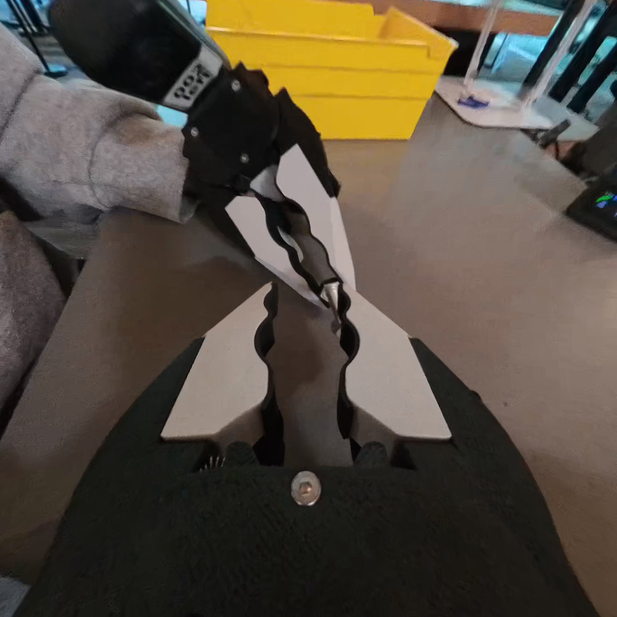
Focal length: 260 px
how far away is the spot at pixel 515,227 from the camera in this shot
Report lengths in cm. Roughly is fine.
28
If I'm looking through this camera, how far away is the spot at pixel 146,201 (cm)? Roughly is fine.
23
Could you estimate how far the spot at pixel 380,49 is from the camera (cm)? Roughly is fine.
28
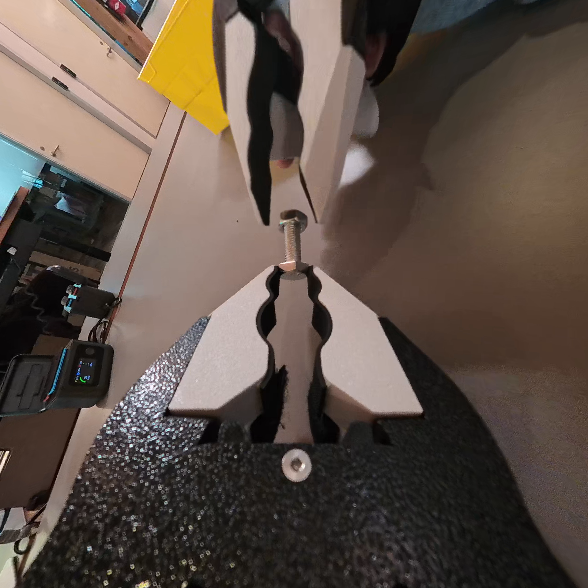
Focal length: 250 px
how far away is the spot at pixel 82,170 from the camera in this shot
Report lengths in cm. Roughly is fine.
320
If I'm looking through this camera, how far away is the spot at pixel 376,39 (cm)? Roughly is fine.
13
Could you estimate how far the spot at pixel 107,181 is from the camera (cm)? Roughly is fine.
341
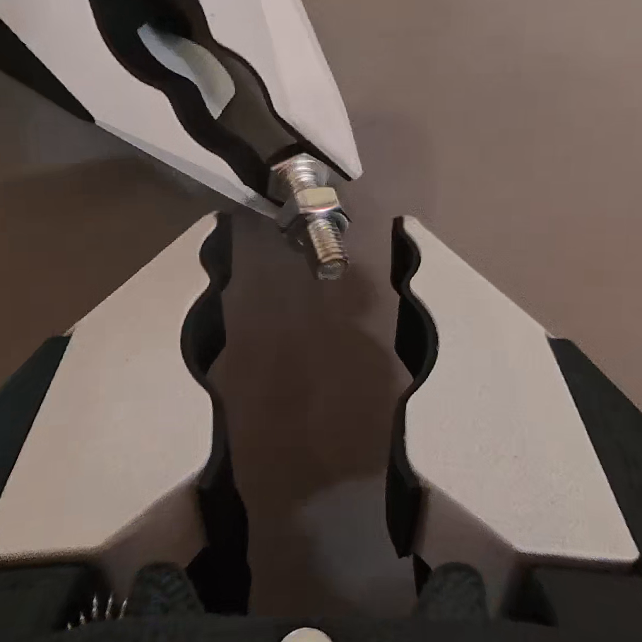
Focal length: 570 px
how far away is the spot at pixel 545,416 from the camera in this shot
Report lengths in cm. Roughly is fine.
8
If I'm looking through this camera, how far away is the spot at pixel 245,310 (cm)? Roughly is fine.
17
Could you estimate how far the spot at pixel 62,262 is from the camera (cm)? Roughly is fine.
17
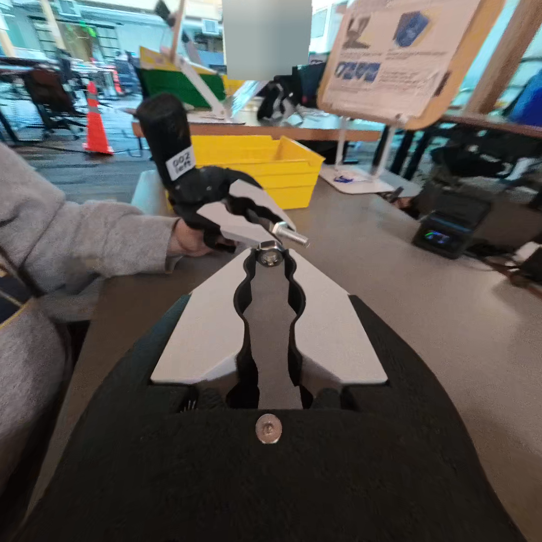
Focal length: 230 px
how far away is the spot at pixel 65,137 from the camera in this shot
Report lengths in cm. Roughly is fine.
330
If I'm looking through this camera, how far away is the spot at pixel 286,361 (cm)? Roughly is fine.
23
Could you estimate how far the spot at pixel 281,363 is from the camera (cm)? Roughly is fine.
23
